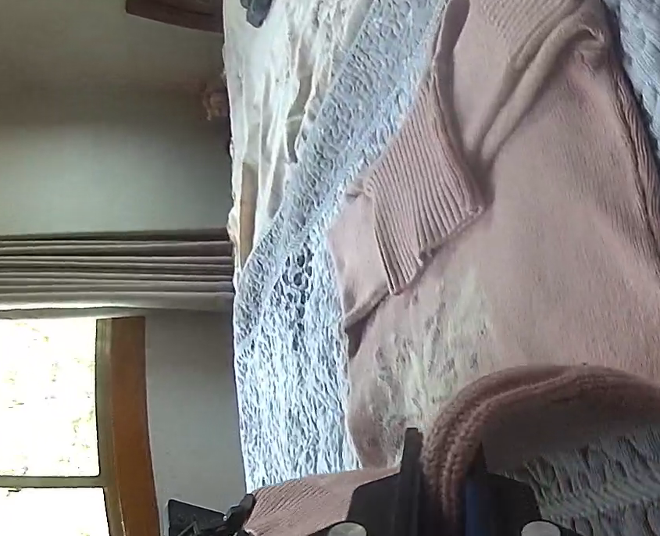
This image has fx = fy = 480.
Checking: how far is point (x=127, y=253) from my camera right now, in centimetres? About 170.4 centimetres.
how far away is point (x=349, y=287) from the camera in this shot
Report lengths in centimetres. About 59.1 centimetres.
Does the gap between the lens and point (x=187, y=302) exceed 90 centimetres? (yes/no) Yes
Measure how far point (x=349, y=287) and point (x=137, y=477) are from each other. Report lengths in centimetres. approx 134.5 centimetres
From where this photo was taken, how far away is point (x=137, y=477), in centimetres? Point (x=137, y=477) sits about 148.7 centimetres away.
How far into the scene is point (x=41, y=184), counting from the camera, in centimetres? I'd say 176.6 centimetres.
